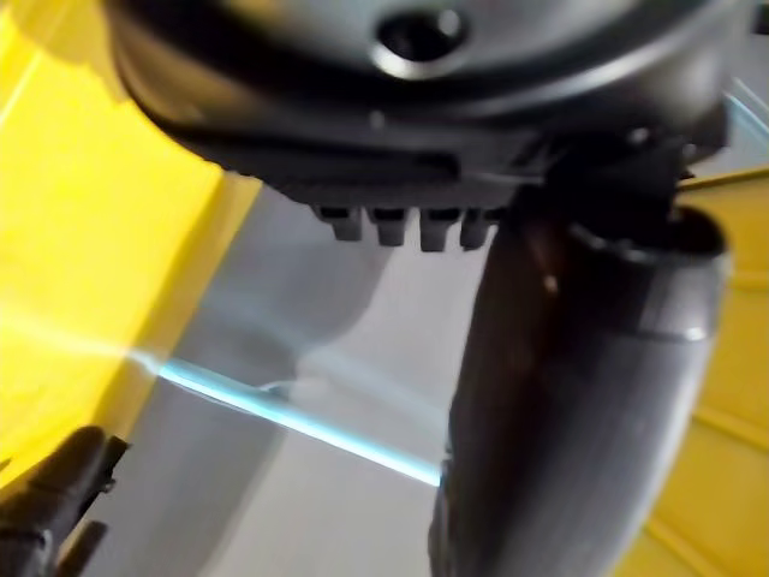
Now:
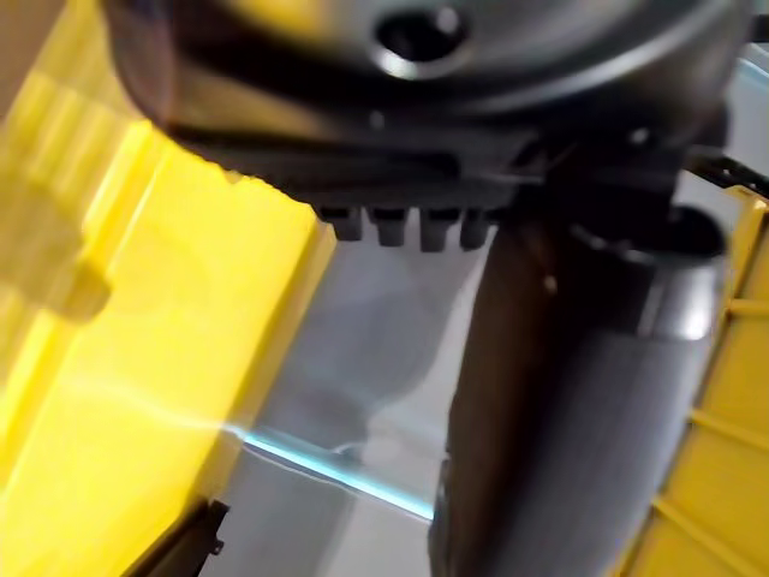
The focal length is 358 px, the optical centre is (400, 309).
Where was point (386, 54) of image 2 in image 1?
moved
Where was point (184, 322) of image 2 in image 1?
[61, 198]
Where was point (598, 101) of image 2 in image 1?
on the gripper
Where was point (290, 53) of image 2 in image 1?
on the gripper
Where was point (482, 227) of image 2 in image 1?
on the gripper
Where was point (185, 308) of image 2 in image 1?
[61, 181]
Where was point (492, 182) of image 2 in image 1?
on the gripper
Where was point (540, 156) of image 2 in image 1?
on the gripper
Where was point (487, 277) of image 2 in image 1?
on the gripper
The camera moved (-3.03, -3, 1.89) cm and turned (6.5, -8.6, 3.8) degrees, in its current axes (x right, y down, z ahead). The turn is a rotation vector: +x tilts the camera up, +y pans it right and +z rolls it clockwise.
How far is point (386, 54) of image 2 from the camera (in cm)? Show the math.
In image 1: it moved, so can't triangulate
Depth ≈ 4.1 cm
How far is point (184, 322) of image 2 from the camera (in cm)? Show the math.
In image 1: (61, 198)
Lens distortion: small
Corrected for the turn = (61, 198) rotated by (-6.5, 8.6, -3.8) degrees = (153, 269)
Disparity in y = 269 − 322 = -53 px
Pixels from centre = 269 − 309 = -40 px
Depth = (focal length × move down − pixels from centre × move ahead) ÷ disparity = (358 × (-3) − (-40) × 1.89) ÷ (-53) = (-1074 − (-75.6)) ÷ (-53) = -998.4 ÷ (-53) = 18.8 cm
